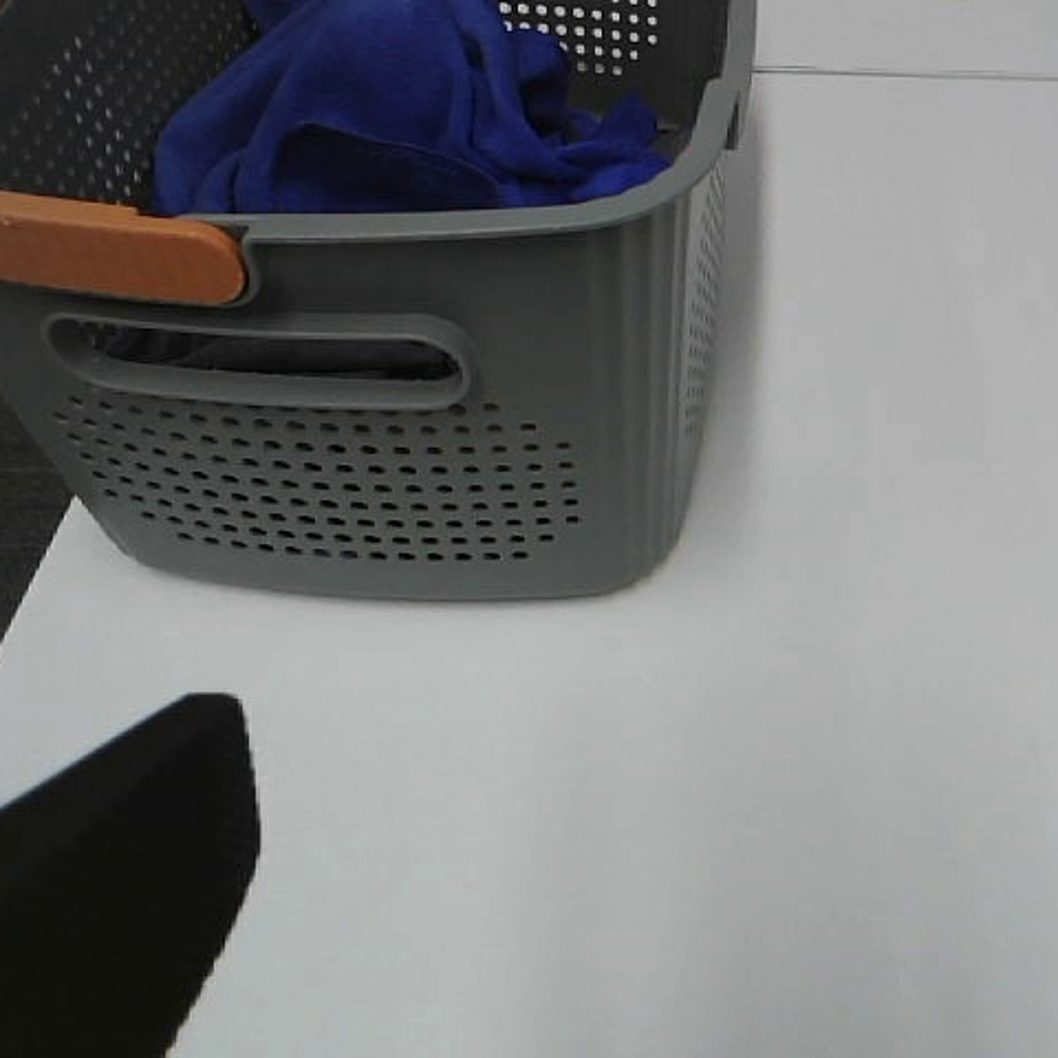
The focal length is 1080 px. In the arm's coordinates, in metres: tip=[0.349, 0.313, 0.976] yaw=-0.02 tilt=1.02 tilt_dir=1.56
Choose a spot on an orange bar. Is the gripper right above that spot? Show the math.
Orange bar: at (109, 247)
Where the gripper would land: below the image
Error right in the image ≈ -0.143 m
Error up in the image ≈ 0.164 m
Image right, in the arm's axes = (cos(yaw), sin(yaw)) = (cos(-0.02), sin(-0.02)) = (1.000, -0.020)
Image up, in the arm's axes = (-sin(yaw), cos(yaw)) = (0.020, 1.000)
Move = error right × image right + error up × image up = -0.143 × (1.000, -0.020) + 0.164 × (0.020, 1.000) = (-0.140, 0.167) m
New position = tip + move = (0.349, 0.313) + (-0.140, 0.167) = (0.209, 0.480) m
Length of the move = √((-0.140)² + 0.167²) = 0.218 m
Lined up (within 0.02 m)? 0.218 ≥ 0.02, so no
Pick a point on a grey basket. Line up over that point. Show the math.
Grey basket: at (428, 463)
Where the gripper would land: below the image
Error right in the image ≈ -0.082 m
Error up in the image ≈ 0.171 m
Image right, in the arm's axes = (cos(yaw), sin(yaw)) = (cos(-0.02), sin(-0.02)) = (1.000, -0.020)
Image up, in the arm's axes = (-sin(yaw), cos(yaw)) = (0.020, 1.000)
Move = error right × image right + error up × image up = -0.082 × (1.000, -0.020) + 0.171 × (0.020, 1.000) = (-0.079, 0.173) m
New position = tip + move = (0.349, 0.313) + (-0.079, 0.173) = (0.270, 0.486) m
Length of the move = √((-0.079)² + 0.173²) = 0.190 m
Already lined up (within 0.02 m)? 0.190 ≥ 0.02, so no
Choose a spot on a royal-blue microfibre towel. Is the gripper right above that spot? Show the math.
Royal-blue microfibre towel: at (384, 111)
Where the gripper would land: below the image
Error right in the image ≈ -0.133 m
Error up in the image ≈ 0.377 m
Image right, in the arm's axes = (cos(yaw), sin(yaw)) = (cos(-0.02), sin(-0.02)) = (1.000, -0.020)
Image up, in the arm's axes = (-sin(yaw), cos(yaw)) = (0.020, 1.000)
Move = error right × image right + error up × image up = -0.133 × (1.000, -0.020) + 0.377 × (0.020, 1.000) = (-0.125, 0.380) m
New position = tip + move = (0.349, 0.313) + (-0.125, 0.380) = (0.224, 0.693) m
Length of the move = √((-0.125)² + 0.380²) = 0.400 m
Lined up (within 0.02 m)? 0.400 ≥ 0.02, so no
